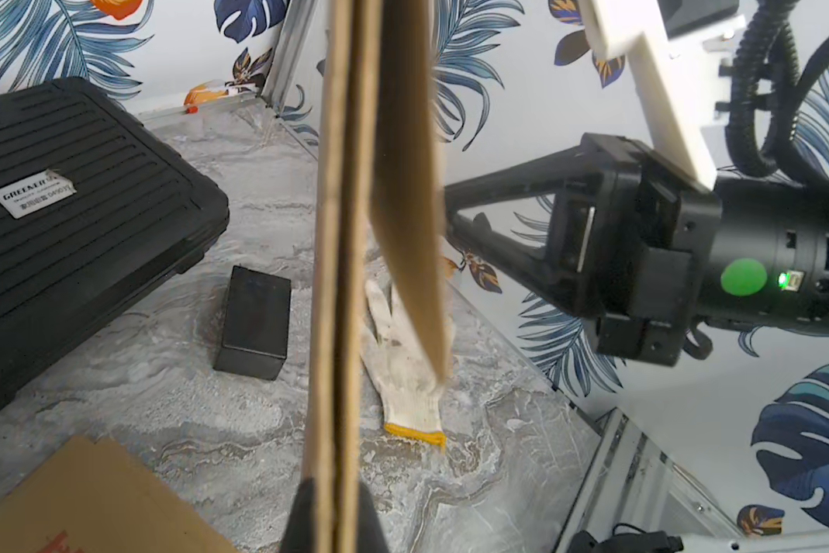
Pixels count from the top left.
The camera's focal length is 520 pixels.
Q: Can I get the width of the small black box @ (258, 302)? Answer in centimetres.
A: ~6.7 centimetres
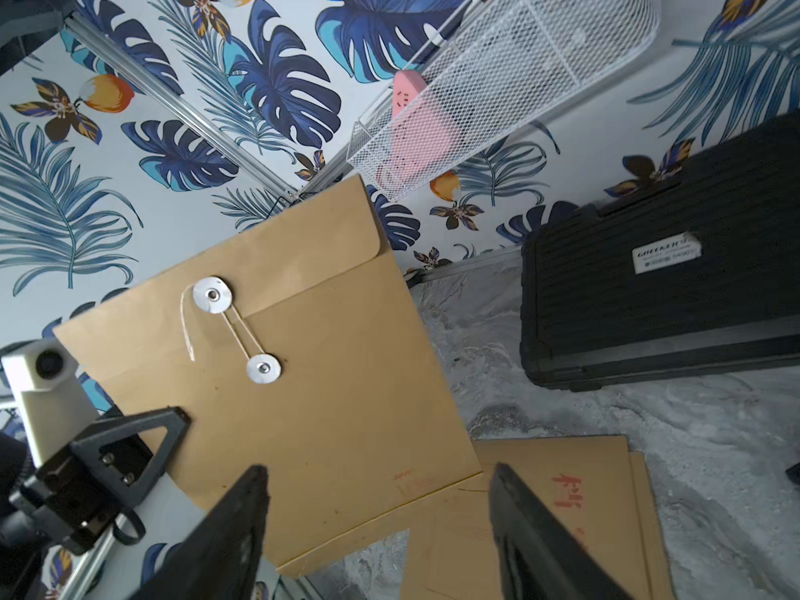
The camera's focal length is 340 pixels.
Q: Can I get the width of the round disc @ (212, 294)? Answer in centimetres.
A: ~2.5 centimetres
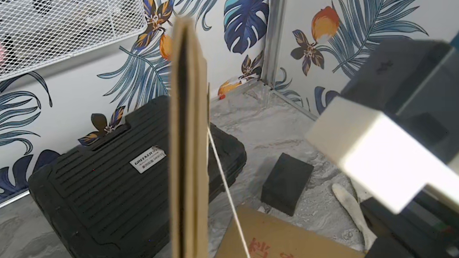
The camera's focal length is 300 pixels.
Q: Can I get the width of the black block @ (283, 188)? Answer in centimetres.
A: ~6.9 centimetres
